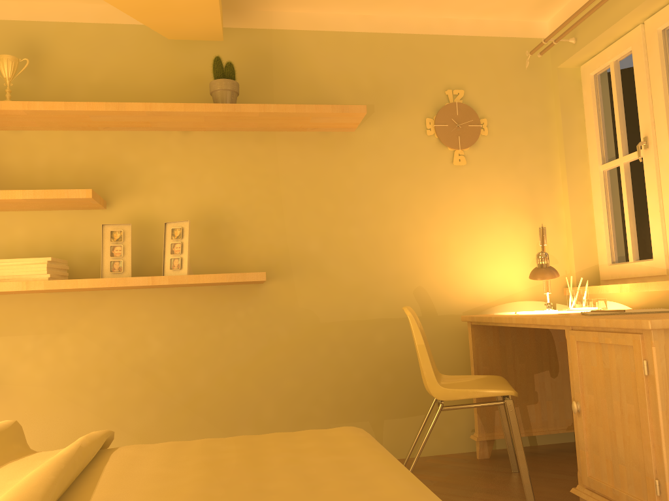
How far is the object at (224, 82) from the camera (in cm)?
285.2
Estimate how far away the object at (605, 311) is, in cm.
220.3
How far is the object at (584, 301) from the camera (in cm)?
289.1
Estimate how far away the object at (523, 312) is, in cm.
287.8
